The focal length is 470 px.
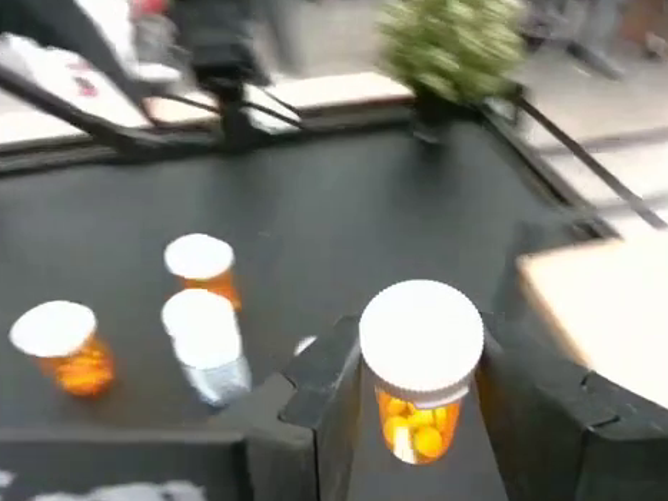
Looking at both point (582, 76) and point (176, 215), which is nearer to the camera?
point (176, 215)

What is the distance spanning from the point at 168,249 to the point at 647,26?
12.155 ft

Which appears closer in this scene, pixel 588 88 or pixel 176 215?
pixel 176 215

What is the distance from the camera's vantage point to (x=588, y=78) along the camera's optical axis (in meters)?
2.769

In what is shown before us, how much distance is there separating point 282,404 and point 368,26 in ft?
12.510

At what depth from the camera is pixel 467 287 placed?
1.470 ft

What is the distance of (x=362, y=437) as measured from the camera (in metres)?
0.347

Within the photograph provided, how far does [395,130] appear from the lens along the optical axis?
2.211 feet

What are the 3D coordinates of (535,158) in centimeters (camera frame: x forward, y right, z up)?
(57.7, 26.0, 11.9)

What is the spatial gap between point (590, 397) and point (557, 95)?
299.1cm

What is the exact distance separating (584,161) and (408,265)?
6.618ft

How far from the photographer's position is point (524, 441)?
7.3 centimetres

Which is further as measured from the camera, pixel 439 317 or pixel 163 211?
pixel 163 211

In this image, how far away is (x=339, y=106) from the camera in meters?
0.701

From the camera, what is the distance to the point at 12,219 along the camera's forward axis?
0.558 metres

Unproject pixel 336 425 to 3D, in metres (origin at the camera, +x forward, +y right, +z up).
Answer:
(0.071, 0.001, -0.027)

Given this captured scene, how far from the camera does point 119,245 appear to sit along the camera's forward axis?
0.516m

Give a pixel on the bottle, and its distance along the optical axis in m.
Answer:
(422, 368), 0.087 m
